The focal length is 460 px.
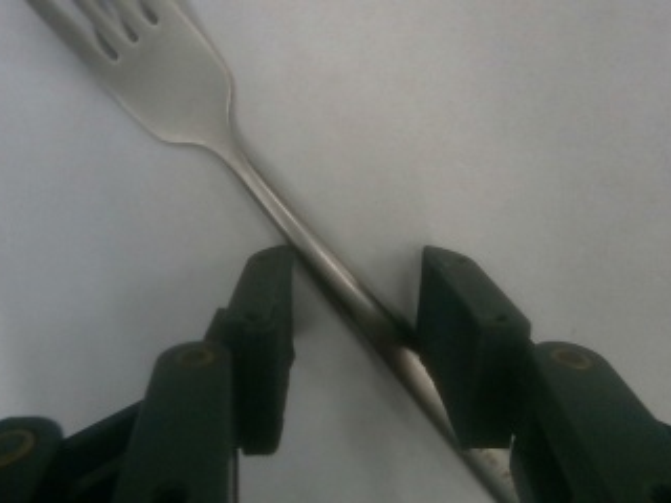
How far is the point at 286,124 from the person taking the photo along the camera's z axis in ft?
0.34

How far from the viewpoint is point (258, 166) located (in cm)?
10.5

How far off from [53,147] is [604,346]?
140 millimetres

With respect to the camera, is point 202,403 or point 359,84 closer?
point 202,403

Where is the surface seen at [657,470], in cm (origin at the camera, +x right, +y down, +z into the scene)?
(3.3, 2.3, 4.8)

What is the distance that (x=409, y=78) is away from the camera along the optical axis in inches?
4.08

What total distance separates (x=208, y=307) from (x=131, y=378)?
27 millimetres

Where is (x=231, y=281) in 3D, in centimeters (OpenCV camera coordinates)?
(-2.5, 0.7, 10.8)

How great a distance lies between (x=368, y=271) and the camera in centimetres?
11.0

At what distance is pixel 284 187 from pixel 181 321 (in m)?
0.04

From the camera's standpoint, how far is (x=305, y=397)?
0.373ft

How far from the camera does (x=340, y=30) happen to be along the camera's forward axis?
0.10 meters

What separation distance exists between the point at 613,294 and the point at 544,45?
61 millimetres

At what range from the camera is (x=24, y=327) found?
0.11 meters

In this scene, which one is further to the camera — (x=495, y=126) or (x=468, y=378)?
(x=495, y=126)

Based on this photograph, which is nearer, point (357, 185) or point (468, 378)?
point (468, 378)

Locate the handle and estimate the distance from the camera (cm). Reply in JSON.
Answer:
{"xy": [334, 273], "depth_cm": 10.9}

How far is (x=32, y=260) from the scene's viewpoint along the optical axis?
10.5 centimetres
